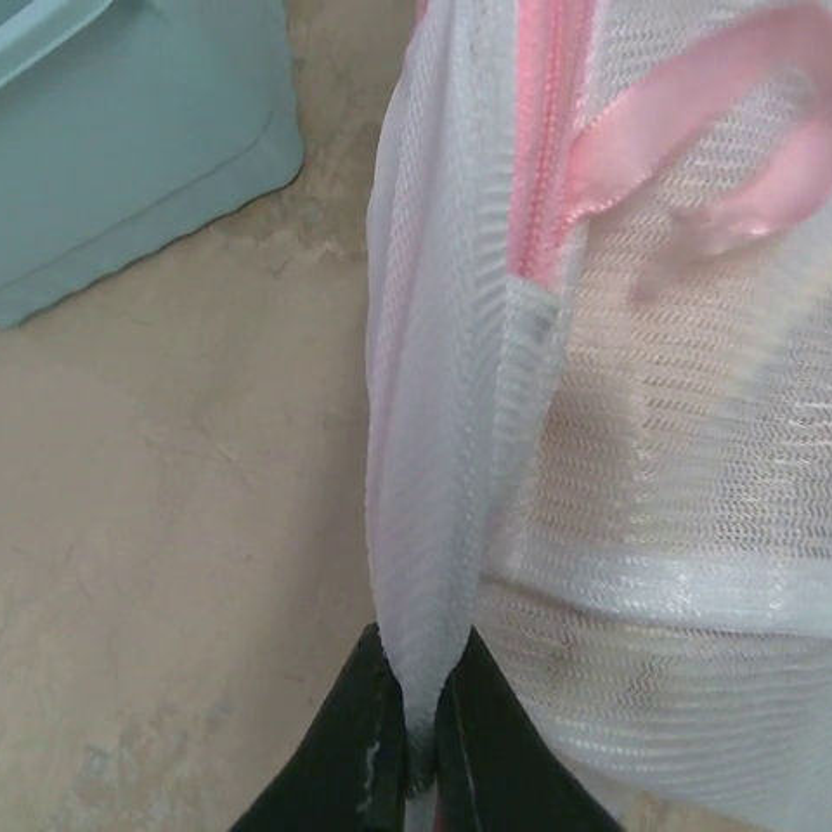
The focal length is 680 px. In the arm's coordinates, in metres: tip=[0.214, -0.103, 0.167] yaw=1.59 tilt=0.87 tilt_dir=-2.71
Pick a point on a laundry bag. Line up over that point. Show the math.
Laundry bag: pixel (664, 224)
Going straight down, the gripper lands at: (598, 651)
Offset right in the picture ≈ 0.035 m
Offset up in the picture ≈ 0.131 m
Picture right, in the arm's axes = (cos(yaw), sin(yaw)) = (cos(1.59), sin(1.59)) = (-0.019, 1.000)
Picture up, in the arm's axes = (-sin(yaw), cos(yaw)) = (-1.000, -0.019)
Move = offset right × picture right + offset up × picture up = 0.035 × (-0.019, 1.000) + 0.131 × (-1.000, -0.019) = (-0.132, 0.033) m
Target = tip + move = (0.214, -0.103) + (-0.132, 0.033) = (0.082, -0.070) m
Length of the move = √((-0.132)² + 0.033²) = 0.136 m
Already lined up (within 0.02 m)? 0.136 ≥ 0.02, so no
